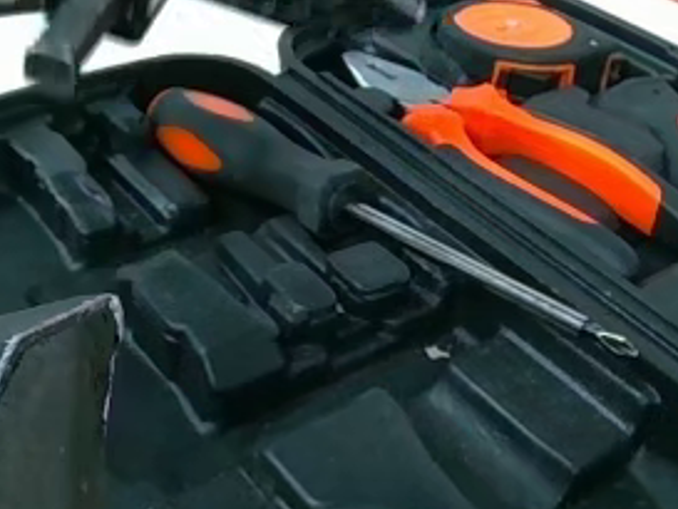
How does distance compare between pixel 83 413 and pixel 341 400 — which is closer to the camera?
pixel 83 413

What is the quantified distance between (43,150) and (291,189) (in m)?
0.072

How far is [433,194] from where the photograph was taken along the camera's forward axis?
10.73 inches

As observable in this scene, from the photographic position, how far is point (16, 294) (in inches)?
10.23

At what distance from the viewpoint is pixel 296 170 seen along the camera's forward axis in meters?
0.277

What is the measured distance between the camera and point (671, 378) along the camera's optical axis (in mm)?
222

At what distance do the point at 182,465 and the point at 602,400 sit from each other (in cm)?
9.9

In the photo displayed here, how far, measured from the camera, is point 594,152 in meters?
0.297

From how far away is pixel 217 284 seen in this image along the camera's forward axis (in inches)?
9.60

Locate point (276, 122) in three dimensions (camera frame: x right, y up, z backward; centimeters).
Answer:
(-1.9, 4.1, -31.3)

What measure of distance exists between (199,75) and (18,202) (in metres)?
0.072

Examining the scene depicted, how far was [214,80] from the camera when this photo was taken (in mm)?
323

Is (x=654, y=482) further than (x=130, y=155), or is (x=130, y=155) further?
(x=130, y=155)

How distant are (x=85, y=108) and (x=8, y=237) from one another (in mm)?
51

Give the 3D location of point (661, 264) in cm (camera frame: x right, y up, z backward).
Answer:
(9.3, -0.3, -28.2)

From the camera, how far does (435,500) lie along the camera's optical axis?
0.202 meters

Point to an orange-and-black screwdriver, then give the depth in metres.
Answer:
[321, 192], 0.268 metres

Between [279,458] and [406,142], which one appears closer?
[279,458]
